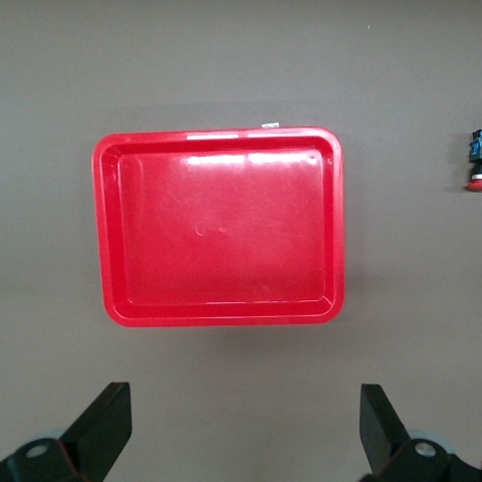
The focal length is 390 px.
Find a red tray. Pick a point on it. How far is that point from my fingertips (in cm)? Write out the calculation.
Where the fingertips would meet: pixel (246, 392), depth ≈ 16.4 cm
Red tray: pixel (218, 226), depth ≈ 55.4 cm
Ahead = object depth - fingertip depth = 55.4 - 16.4 = 39.0 cm
Right of the fingertips ≈ -6.5 cm
Down from the fingertips ≈ -8.9 cm
Total distance = sqrt(ahead^2 + right^2 + down^2) = sqrt(39.0^2 + (-6.5)^2 + (-8.9)^2) = 40.5 cm
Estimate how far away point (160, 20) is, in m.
0.51
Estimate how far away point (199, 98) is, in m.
0.53
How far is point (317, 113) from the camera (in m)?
0.53
